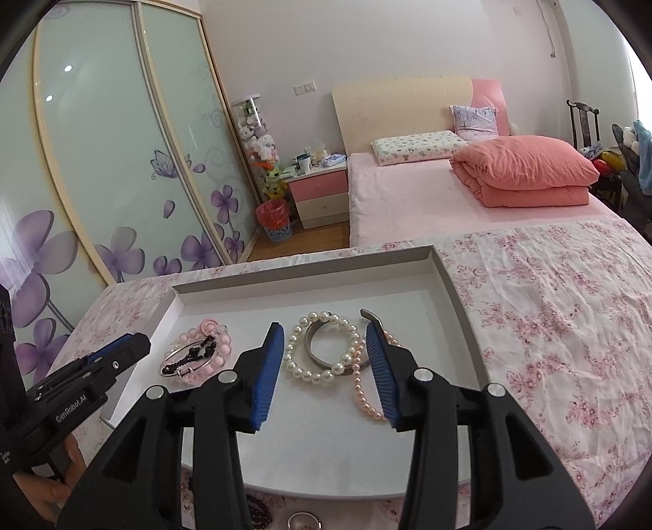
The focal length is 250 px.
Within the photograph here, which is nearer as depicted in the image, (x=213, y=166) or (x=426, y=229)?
(x=426, y=229)

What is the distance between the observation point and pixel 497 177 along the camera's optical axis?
2.494 feet

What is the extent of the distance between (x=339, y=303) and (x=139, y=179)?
1278 mm

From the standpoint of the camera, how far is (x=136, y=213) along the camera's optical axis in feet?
3.11

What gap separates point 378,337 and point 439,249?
21.5cm

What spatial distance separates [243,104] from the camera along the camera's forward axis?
5.412 feet

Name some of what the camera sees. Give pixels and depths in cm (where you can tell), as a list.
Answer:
- white tray (310,285): 26.7 cm
- ring (304,522)
- pink pearl strand (365,405)
- pink bead bracelet (221,348)
- black bead string (196,355)
- white pearl bracelet (318,371)

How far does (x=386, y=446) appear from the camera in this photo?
0.13 meters

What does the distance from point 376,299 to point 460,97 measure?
2.13 meters

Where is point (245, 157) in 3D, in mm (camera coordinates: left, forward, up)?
(717, 2024, 960)

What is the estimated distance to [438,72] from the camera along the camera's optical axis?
144.8 centimetres

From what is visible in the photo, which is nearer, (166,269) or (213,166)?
(166,269)

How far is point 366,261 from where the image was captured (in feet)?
0.82

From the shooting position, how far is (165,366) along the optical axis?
0.20 metres

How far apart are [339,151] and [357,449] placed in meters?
2.13

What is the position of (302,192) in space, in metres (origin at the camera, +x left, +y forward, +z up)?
(0.171, 1.854, 0.550)

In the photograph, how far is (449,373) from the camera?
6.15 inches

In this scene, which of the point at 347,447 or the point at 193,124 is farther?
the point at 193,124
